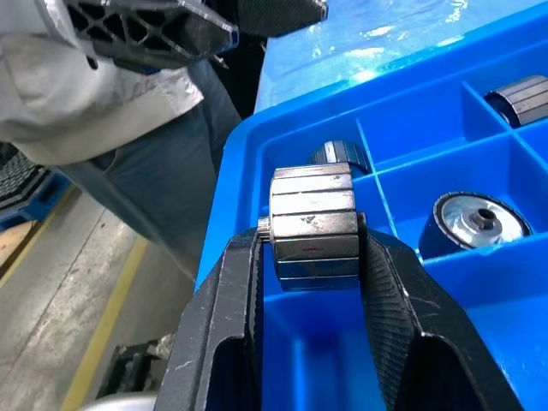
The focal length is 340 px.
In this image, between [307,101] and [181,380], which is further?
[307,101]

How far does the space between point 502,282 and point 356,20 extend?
0.381 m

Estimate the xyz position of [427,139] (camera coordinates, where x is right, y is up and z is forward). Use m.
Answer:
(0.082, 0.035, 0.174)

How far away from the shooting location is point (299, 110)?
0.564 feet

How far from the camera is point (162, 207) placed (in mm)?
539

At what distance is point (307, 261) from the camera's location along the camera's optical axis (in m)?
0.090

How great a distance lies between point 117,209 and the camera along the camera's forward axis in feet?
1.681

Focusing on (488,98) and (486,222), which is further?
(488,98)

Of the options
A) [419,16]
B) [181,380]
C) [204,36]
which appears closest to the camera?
[181,380]

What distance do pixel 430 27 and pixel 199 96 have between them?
30.0 cm

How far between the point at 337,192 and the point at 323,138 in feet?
0.291

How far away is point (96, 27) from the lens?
0.112 m

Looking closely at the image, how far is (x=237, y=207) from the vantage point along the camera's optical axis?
0.138 m

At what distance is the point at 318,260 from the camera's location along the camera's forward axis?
8.9 cm

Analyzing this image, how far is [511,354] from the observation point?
112 millimetres

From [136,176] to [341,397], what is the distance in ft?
1.441

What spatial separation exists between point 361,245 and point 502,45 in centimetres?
13.1

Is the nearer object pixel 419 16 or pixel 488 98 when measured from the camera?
pixel 488 98

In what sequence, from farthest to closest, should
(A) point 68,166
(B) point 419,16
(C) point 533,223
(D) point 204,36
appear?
1. (A) point 68,166
2. (B) point 419,16
3. (C) point 533,223
4. (D) point 204,36

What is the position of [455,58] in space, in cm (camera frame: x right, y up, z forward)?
(8.6, 7.0, 15.5)

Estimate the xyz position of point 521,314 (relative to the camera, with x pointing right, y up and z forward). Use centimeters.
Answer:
(8.8, -3.7, 11.7)

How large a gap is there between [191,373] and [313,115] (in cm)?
14.4

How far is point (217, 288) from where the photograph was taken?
0.070 meters
